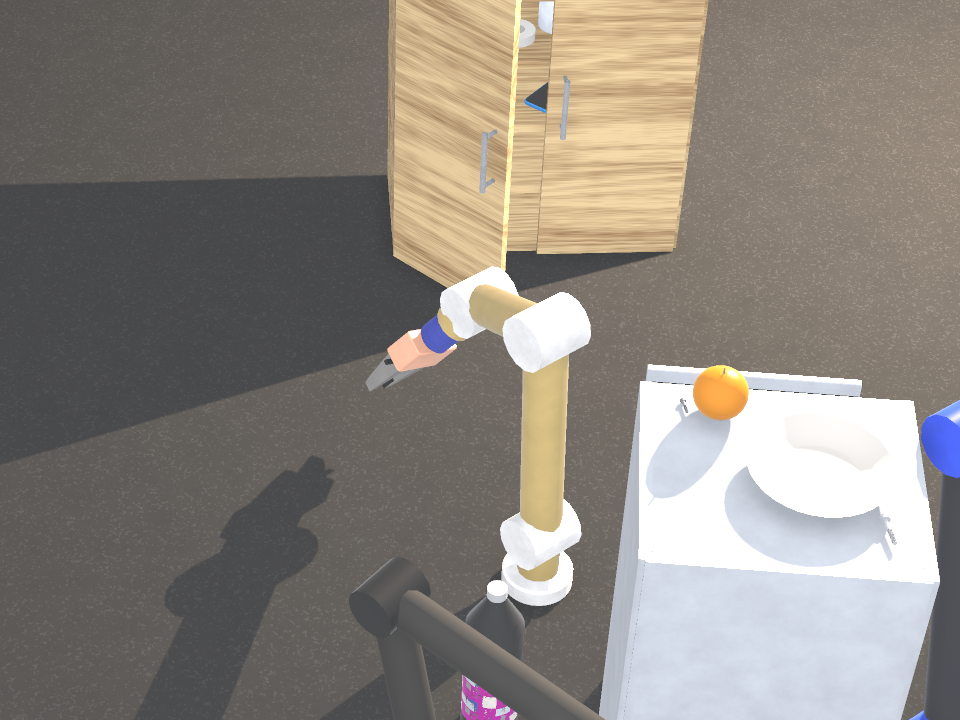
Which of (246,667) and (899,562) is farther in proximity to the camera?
(246,667)

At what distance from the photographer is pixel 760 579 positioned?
7.630ft

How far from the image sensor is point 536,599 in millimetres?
3188

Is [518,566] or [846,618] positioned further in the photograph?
[518,566]

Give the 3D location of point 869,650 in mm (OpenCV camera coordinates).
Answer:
(478, 357, 2396)

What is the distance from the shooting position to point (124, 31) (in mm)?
4466

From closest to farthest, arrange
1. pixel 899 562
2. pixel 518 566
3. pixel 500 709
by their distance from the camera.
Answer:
pixel 899 562
pixel 500 709
pixel 518 566

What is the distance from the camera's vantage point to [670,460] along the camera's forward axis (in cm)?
245.1

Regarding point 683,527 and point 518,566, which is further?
point 518,566

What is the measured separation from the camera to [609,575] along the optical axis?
3261mm

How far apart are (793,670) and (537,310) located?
2.333 feet

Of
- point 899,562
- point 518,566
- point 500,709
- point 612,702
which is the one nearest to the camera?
point 899,562

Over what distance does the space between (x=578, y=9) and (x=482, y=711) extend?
4.332ft

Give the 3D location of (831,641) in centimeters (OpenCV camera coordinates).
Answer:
(43.1, 34.5, 239.0)

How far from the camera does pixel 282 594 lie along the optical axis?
10.503 feet

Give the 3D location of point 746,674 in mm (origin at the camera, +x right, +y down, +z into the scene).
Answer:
(333, 394, 2441)

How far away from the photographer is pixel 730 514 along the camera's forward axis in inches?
93.86

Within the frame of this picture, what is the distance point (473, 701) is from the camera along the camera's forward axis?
2929 millimetres

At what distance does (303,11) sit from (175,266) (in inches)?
38.64

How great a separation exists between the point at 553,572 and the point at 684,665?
77.2 centimetres

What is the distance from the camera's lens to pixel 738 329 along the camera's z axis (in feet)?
12.314

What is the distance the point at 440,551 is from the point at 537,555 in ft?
0.768

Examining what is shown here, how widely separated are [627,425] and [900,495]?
3.766 ft
